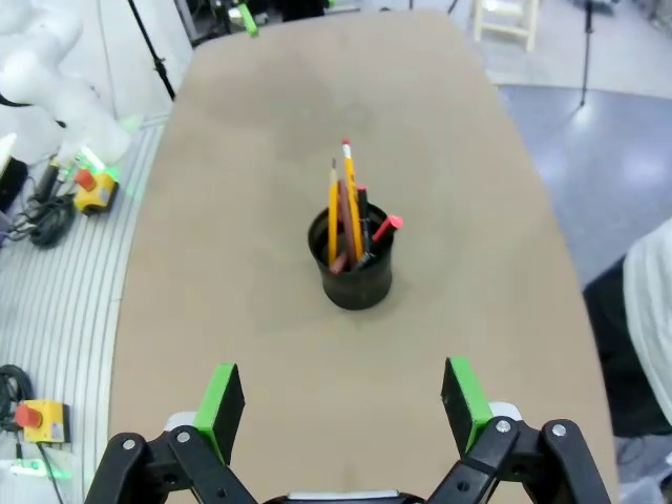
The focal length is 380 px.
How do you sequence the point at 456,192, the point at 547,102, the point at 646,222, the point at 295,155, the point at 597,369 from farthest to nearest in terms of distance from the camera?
the point at 547,102 → the point at 646,222 → the point at 295,155 → the point at 456,192 → the point at 597,369

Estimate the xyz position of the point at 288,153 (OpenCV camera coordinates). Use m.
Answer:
(-0.073, -0.163, 0.558)

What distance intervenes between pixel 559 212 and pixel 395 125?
1.345 meters

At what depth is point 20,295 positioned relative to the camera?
66.5 cm

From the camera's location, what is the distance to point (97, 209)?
2.396ft

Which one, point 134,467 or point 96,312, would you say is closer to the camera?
point 134,467

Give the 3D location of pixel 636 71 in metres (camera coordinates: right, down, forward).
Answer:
(2.334, -1.476, 2.012)

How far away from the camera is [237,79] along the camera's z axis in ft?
2.220

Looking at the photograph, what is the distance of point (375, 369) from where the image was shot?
399 mm

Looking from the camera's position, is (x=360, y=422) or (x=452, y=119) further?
(x=452, y=119)

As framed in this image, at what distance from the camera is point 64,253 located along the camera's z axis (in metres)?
0.703

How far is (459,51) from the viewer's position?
25.52 inches

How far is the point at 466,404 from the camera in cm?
10.8

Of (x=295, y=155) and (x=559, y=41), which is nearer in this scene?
(x=295, y=155)

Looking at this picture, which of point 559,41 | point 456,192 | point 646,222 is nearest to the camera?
point 456,192

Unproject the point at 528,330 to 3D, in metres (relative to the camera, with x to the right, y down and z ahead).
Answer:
(0.220, 0.078, 0.394)

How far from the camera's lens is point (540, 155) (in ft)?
5.594

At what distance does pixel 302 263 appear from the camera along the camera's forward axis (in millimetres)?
469

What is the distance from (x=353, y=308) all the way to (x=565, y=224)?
4.909ft

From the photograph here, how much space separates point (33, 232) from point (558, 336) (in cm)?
106.8

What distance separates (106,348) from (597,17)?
4.220 m

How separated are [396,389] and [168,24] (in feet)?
6.628

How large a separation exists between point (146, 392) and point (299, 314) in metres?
0.217
